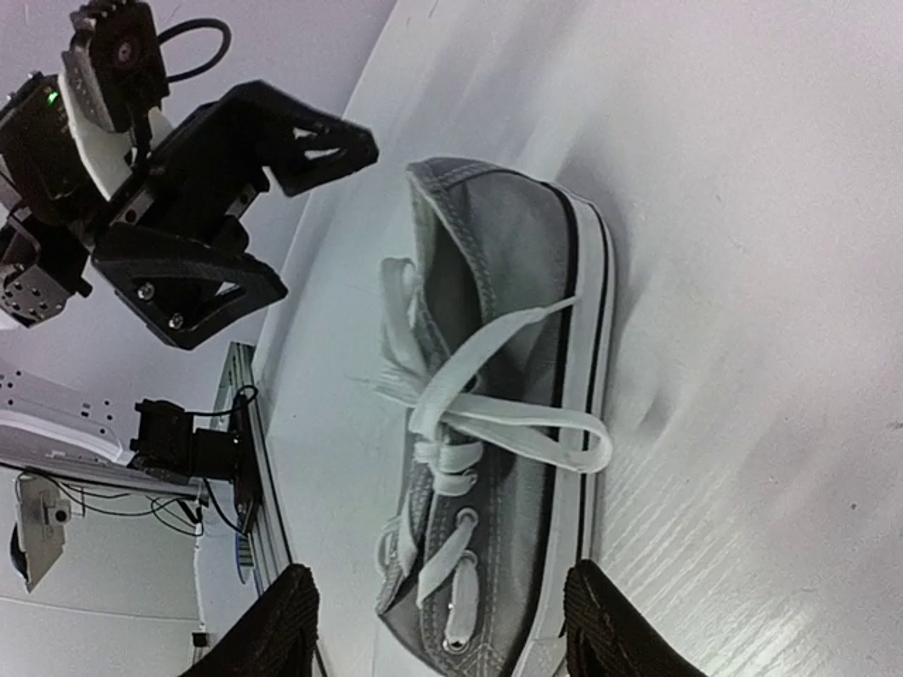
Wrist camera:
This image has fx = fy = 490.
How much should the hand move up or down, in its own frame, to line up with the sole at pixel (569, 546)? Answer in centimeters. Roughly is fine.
The gripper should go 5 cm down.

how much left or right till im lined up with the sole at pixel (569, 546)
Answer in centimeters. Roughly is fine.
Just about 4 cm to the right.

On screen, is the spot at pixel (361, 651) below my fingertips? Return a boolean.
True.

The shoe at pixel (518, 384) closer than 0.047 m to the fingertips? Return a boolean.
False

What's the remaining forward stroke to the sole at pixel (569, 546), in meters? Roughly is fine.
Something like 0.05 m.

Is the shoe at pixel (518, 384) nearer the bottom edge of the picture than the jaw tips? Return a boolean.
False.

